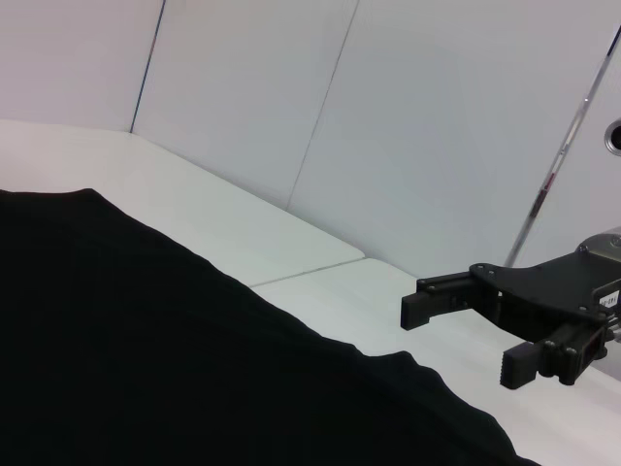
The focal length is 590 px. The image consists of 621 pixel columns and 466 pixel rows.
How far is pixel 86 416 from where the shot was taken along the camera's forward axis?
14.87 inches

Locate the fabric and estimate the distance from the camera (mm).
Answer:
[146, 368], 450 mm

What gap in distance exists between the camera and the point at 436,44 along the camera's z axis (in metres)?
0.912

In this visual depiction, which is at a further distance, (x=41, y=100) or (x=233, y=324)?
(x=41, y=100)

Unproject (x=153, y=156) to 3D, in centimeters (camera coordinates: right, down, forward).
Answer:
(-27.7, -14.8, 109.7)

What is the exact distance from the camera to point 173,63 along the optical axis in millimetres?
1147

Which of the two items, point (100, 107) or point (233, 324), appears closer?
point (233, 324)

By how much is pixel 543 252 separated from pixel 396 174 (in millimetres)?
252

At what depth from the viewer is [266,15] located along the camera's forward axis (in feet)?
3.429

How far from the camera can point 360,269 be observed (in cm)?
89.3

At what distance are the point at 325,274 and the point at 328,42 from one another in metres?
0.417

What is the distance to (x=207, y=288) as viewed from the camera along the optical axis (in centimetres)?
62.1

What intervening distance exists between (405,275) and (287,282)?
0.918ft

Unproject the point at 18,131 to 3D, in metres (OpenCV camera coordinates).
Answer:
(-0.447, -0.165, 0.938)

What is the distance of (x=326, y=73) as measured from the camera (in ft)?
3.281

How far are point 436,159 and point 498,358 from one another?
0.332 metres

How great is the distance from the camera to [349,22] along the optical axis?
0.974 meters
